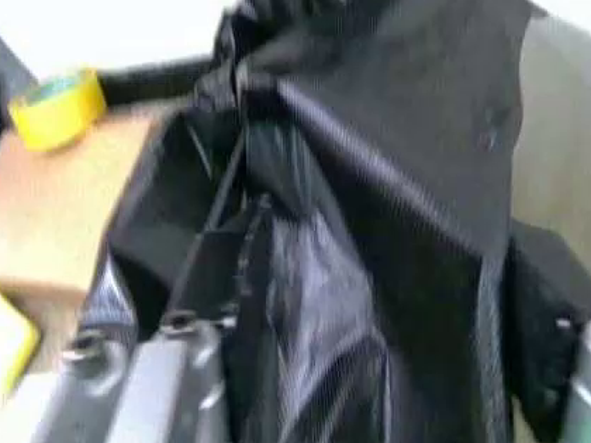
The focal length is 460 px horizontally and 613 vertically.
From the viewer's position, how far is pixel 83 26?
25.24 inches

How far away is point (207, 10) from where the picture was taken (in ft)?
1.848

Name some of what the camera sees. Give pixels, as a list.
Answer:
- bag [366,206]

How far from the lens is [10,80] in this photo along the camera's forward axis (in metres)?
0.939

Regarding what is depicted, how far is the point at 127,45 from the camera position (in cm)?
64.5

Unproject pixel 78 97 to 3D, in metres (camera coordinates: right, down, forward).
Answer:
(-0.294, -0.126, 0.632)

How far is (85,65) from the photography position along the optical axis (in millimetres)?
700

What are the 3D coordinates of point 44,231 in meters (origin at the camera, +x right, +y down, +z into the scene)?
(-0.321, 0.010, 0.598)

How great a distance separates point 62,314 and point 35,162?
0.182m

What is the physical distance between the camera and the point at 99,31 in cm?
64.2

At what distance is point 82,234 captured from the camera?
22.34 inches

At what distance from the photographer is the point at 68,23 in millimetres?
647
